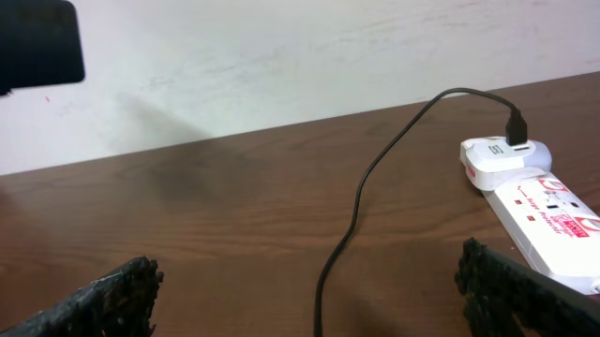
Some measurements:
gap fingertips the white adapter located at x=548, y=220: 10.2 in
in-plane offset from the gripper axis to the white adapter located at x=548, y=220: 8.2 in right; 2.9 in down
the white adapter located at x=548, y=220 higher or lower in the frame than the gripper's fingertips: higher
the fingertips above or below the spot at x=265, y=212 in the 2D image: below
